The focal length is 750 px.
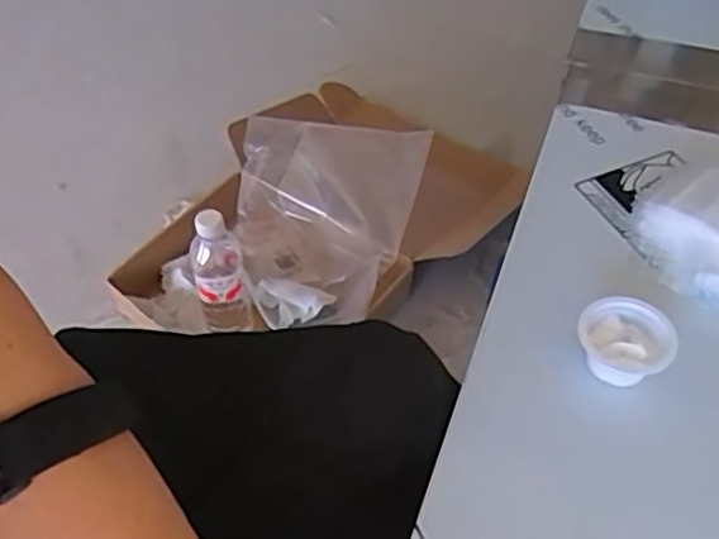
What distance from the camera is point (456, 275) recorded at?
1040 mm

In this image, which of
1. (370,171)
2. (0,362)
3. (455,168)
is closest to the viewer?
(0,362)

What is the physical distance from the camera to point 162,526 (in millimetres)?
288

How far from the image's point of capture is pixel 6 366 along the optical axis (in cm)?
26.4

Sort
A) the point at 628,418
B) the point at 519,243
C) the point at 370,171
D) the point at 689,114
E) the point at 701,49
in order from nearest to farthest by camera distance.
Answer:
the point at 628,418
the point at 519,243
the point at 689,114
the point at 701,49
the point at 370,171

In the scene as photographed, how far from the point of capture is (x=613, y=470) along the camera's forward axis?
40.7cm

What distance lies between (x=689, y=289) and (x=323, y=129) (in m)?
0.72

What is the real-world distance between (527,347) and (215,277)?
1.709 ft

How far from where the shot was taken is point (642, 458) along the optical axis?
1.349ft

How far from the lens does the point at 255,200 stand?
112.0cm

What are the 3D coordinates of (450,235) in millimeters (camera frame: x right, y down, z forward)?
(131, -49, 1081)

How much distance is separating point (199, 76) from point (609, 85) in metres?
1.49

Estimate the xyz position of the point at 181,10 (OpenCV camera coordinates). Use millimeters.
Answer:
(-464, -675, 1951)

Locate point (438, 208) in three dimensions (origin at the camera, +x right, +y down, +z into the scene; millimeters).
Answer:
(125, -97, 1183)

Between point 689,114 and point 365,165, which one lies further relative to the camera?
point 365,165

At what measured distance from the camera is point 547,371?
1.461 ft

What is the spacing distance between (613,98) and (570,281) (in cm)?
19.8

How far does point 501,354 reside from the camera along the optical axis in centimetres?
45.6

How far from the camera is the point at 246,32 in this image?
1899mm

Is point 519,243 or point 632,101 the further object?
point 632,101

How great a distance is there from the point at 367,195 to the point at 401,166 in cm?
6.2

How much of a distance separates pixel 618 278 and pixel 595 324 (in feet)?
0.22
